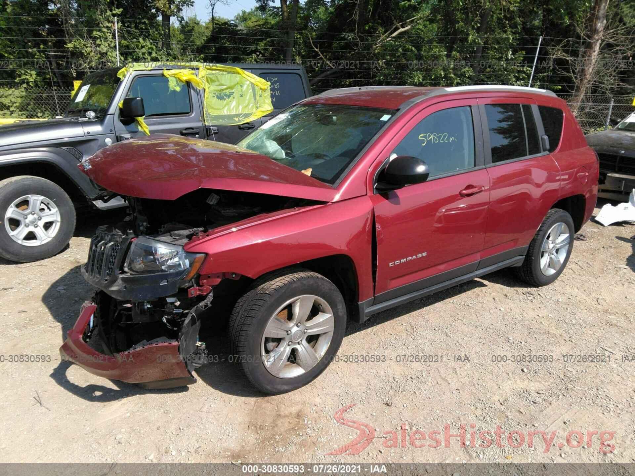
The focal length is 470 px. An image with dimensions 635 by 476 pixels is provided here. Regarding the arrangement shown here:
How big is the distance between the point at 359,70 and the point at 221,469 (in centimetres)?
1336

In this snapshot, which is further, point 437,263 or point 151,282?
point 437,263

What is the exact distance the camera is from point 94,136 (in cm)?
542

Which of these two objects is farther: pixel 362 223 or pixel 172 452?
pixel 362 223

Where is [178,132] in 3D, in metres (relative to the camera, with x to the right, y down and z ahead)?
(-1.78, -1.35, 6.05)

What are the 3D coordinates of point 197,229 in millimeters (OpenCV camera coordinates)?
(-727, -53, 2867)

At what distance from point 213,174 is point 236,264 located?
1.80ft

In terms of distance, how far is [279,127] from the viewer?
415 centimetres

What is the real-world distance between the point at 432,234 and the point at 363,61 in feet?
37.8

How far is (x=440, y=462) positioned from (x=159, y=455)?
5.16ft

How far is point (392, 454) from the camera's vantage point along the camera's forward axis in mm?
2707

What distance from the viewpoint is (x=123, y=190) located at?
2797 millimetres

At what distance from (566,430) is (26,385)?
3494 millimetres

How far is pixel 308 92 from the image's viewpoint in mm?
7352

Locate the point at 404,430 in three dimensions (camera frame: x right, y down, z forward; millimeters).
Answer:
(535, 1177, 2891)

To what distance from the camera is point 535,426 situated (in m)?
2.96

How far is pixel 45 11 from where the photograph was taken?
13055 mm

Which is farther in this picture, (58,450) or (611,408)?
(611,408)

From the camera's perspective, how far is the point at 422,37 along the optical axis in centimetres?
1368

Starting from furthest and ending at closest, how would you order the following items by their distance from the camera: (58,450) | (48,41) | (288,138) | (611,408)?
1. (48,41)
2. (288,138)
3. (611,408)
4. (58,450)

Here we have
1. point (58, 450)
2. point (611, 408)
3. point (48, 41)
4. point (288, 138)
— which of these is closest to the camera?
point (58, 450)

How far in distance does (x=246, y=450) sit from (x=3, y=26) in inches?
561

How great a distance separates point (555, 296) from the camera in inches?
186
